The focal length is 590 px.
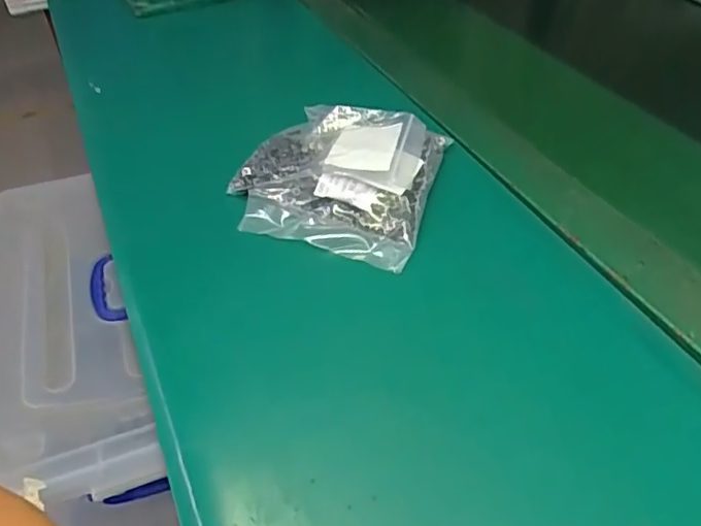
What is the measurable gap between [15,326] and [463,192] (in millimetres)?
710

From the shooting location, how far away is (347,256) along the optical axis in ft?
1.394

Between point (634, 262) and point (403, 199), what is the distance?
169 mm

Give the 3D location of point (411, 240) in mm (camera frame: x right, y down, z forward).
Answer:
(44, -16, 418)

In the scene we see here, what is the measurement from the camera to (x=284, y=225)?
439 mm

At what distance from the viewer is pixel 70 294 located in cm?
89.2

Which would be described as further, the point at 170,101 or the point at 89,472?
the point at 170,101

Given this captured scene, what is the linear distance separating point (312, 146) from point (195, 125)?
2.317ft

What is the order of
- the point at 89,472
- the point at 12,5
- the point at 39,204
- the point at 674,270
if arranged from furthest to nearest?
the point at 39,204 → the point at 12,5 → the point at 89,472 → the point at 674,270

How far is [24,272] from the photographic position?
928mm

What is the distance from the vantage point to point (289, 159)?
18.33 inches

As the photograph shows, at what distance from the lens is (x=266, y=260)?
453mm

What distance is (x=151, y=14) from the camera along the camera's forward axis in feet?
2.624

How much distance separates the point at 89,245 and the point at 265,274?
0.598 m

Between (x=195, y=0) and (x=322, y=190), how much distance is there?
1.479 feet

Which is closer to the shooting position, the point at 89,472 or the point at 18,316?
the point at 89,472

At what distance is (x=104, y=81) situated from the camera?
3.315 feet

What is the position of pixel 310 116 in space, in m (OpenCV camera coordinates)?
(-0.035, -0.130, 0.520)

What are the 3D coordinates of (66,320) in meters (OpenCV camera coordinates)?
(-0.414, 0.083, 0.858)

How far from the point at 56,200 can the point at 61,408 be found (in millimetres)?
413

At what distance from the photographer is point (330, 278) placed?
1.426ft

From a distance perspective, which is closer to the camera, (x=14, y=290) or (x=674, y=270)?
(x=674, y=270)

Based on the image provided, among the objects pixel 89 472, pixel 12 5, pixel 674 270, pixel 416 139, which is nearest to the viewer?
pixel 674 270
